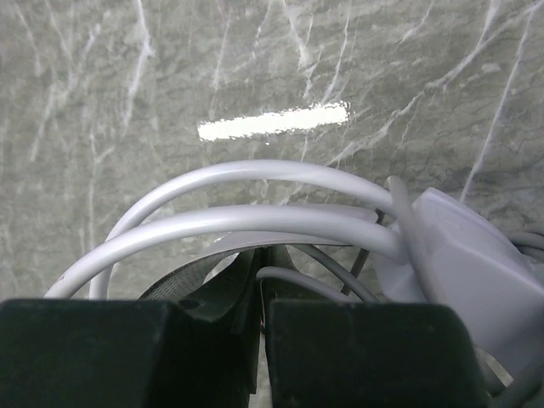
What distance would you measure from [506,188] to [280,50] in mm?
168

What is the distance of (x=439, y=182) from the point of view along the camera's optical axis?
0.21 m

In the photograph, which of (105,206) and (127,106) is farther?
(105,206)

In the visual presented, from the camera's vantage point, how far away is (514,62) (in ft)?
0.61

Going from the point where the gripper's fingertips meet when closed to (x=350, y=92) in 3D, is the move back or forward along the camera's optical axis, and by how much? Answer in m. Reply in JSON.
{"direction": "forward", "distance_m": 0.068}

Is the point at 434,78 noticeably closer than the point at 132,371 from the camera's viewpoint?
No

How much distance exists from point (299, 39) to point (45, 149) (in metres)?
0.27

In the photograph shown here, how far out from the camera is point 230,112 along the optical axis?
0.25 meters

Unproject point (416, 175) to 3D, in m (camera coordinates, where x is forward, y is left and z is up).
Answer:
(0.214, -0.088, 0.017)

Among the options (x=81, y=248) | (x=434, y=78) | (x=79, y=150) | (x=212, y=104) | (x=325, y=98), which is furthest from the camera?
(x=81, y=248)

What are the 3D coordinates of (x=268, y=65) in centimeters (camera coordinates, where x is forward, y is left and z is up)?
(23.2, 0.7, 9.5)

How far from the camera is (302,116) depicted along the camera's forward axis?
231mm

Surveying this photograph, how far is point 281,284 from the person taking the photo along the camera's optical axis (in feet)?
0.30

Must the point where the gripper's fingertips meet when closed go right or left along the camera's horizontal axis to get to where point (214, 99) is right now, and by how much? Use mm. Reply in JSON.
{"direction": "left", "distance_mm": 42}

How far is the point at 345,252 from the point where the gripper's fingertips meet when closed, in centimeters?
10.6

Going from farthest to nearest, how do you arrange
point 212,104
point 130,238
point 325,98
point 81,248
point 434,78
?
point 81,248 → point 212,104 → point 325,98 → point 434,78 → point 130,238

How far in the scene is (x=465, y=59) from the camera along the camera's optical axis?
0.19m

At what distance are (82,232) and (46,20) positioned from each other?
192 mm

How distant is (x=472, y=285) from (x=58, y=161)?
14.03 inches

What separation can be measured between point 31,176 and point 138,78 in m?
0.17

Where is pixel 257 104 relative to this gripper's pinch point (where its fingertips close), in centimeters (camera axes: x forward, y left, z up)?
(9.0, 0.9, 8.9)

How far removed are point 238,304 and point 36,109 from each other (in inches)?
13.50

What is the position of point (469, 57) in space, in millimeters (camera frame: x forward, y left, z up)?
(191, -111, 84)

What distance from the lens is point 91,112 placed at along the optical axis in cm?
29.2

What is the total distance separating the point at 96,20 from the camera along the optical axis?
27.1cm

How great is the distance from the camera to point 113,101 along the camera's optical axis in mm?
282

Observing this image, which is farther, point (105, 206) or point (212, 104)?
point (105, 206)
